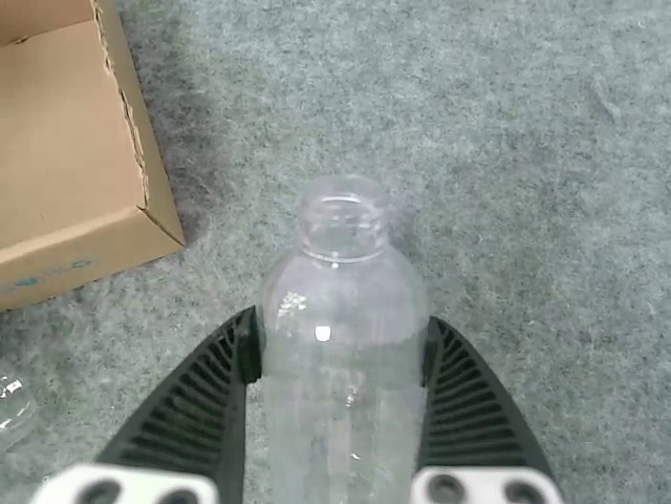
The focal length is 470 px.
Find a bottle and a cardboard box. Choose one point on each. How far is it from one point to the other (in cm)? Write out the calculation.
Bottle: at (348, 375), depth: about 13.0 cm
Cardboard box: at (87, 205), depth: about 24.5 cm
Difference across the image: about 14.6 cm
Depth difference = 24.5 - 13.0 = 11.5 cm
Straight-line distance = sqrt(difference across the image^2 + depth difference^2) = sqrt(14.6^2 + 11.5^2) = 18.6 cm
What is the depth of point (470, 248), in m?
0.236
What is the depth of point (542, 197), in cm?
24.4
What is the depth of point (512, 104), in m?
0.261
